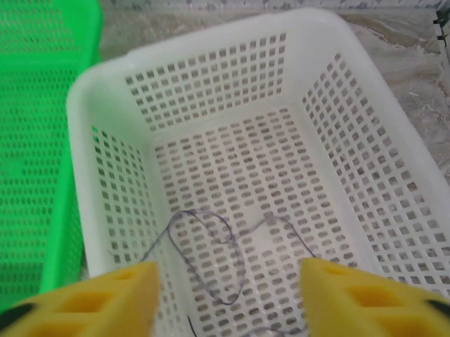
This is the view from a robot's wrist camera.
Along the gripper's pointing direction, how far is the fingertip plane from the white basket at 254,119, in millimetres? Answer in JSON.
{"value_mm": 260}
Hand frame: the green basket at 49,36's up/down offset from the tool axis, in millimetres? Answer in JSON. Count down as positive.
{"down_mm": -77}
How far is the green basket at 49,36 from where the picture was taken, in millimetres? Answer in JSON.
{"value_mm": 343}
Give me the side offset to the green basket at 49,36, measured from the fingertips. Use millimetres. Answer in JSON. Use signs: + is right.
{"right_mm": -222}
